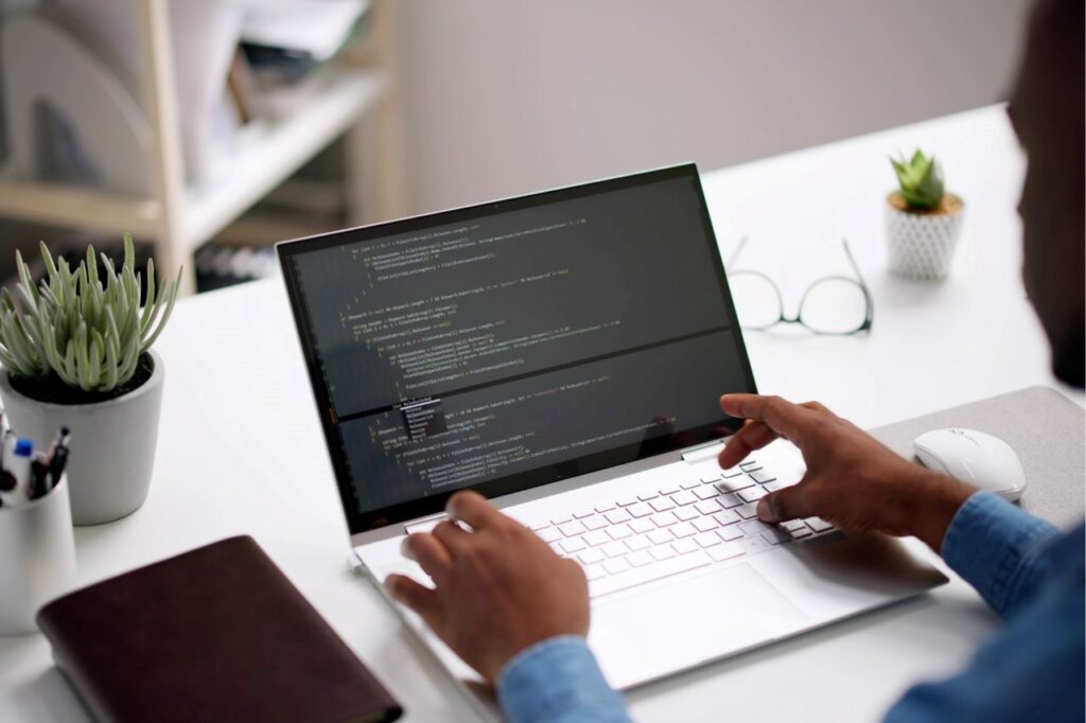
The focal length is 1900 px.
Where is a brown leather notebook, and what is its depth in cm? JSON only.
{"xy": [208, 644], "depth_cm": 119.9}
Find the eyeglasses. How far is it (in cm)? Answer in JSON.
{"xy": [813, 305], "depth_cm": 171.0}
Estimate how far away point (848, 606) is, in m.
1.291
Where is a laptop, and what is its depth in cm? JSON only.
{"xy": [571, 413], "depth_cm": 139.1}
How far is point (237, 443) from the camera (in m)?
1.460
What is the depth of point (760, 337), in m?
1.664
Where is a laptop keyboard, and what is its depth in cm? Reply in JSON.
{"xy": [672, 529], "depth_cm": 135.6}
